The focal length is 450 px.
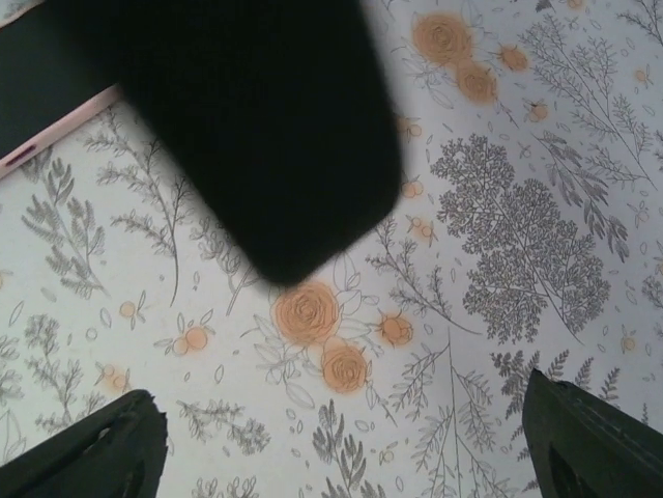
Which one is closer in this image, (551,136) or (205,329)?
(205,329)

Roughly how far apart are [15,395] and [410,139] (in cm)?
27.9

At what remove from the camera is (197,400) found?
0.826ft

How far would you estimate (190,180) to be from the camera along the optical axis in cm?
27.8

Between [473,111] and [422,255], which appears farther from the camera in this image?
[473,111]

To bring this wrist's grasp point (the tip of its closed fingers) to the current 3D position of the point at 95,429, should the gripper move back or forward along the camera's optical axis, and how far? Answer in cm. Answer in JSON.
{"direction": "back", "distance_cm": 2.0}

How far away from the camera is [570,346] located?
0.937 feet

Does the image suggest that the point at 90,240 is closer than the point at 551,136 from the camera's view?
Yes

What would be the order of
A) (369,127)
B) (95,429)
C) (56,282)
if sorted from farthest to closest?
(369,127), (56,282), (95,429)

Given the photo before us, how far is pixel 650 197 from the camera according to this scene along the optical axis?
0.317 metres

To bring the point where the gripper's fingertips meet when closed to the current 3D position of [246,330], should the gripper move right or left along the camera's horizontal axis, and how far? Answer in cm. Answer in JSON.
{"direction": "left", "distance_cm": 5.5}

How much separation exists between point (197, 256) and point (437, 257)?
150 millimetres

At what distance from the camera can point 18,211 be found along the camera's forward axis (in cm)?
26.2

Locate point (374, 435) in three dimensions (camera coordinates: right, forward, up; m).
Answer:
(0.025, 0.259, -0.109)

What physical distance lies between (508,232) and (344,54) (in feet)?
0.547

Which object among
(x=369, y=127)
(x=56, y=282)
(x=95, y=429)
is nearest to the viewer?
(x=95, y=429)

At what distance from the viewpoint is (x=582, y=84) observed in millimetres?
331

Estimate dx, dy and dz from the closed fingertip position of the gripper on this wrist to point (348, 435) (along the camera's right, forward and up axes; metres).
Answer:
(0.005, 0.163, -0.074)

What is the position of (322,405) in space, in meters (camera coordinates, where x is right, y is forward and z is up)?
(-0.005, 0.260, -0.091)

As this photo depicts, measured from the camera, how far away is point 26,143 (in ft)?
0.850

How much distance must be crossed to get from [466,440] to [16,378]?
258 mm

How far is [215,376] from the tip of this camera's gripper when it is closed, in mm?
180

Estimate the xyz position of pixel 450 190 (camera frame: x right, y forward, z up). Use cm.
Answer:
(8.0, 29.8, 3.9)

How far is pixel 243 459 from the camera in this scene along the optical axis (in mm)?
248

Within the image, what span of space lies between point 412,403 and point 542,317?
10.4 cm

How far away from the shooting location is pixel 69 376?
24.7 centimetres
